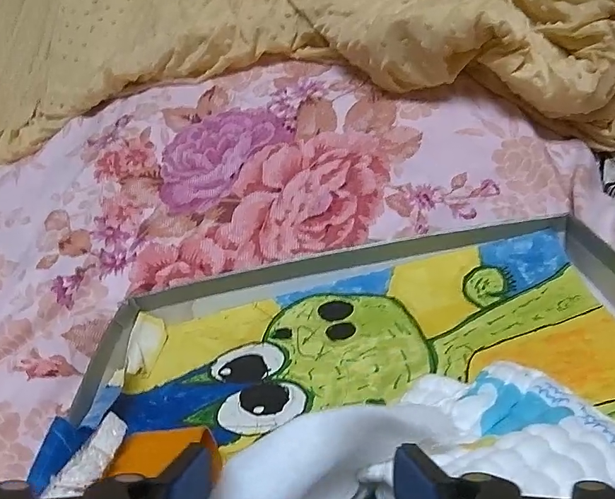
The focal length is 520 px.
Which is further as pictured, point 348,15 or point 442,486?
point 348,15

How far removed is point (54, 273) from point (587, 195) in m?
0.473

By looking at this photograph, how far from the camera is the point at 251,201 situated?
1.577 feet

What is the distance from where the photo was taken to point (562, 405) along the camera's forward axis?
0.213 m

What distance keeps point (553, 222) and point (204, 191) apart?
312 mm

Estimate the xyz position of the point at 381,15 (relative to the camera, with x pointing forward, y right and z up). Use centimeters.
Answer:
(47.0, 7.0, 22.9)

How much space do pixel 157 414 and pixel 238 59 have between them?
0.406 m

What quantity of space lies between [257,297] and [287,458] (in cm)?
23.6

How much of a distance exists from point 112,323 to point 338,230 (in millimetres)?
198

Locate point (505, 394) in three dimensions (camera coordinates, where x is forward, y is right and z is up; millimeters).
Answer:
(233, 96, -68)

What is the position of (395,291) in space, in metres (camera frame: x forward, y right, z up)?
(0.375, 0.064, -0.030)

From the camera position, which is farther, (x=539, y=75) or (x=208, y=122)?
(x=208, y=122)

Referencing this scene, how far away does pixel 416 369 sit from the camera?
0.304 meters

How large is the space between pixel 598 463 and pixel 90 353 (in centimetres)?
35.3

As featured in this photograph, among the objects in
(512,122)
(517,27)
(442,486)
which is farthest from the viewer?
(512,122)

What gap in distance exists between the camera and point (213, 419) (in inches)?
11.89

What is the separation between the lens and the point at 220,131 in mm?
528

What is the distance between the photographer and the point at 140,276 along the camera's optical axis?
44.6cm

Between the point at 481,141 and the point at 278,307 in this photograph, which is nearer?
the point at 278,307

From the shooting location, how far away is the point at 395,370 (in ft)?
1.009

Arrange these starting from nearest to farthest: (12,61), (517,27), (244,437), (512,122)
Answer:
(244,437), (517,27), (512,122), (12,61)

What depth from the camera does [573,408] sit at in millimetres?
209

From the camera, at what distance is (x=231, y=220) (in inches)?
18.58
